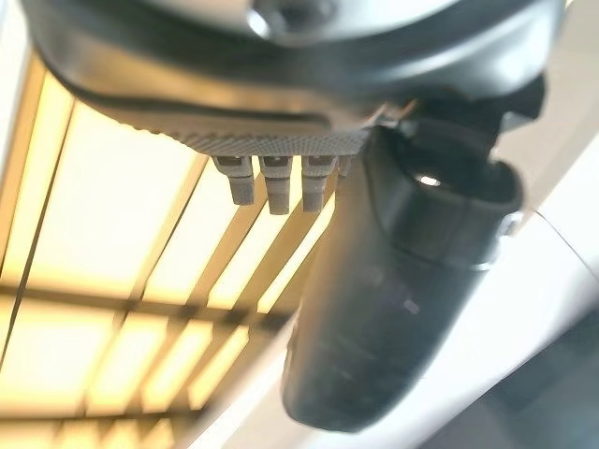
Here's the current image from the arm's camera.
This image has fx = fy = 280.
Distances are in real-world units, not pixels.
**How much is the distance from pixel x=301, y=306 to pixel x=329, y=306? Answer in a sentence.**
The vector from pixel x=301, y=306 to pixel x=329, y=306 has a length of 14 millimeters.

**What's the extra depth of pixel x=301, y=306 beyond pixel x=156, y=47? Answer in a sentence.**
Along the optical axis, pixel x=301, y=306 is offset behind pixel x=156, y=47 by 38 millimeters.

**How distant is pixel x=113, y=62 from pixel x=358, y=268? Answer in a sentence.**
In the real scene, pixel x=358, y=268 and pixel x=113, y=62 are separated by 55 millimeters, point to point.

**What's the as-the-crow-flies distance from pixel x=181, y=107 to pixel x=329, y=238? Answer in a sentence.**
The vector from pixel x=181, y=107 to pixel x=329, y=238 has a length of 41 millimeters.

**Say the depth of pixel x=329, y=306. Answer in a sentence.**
From the lens, pixel x=329, y=306 is about 68 millimeters away.

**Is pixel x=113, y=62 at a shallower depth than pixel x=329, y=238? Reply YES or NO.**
YES

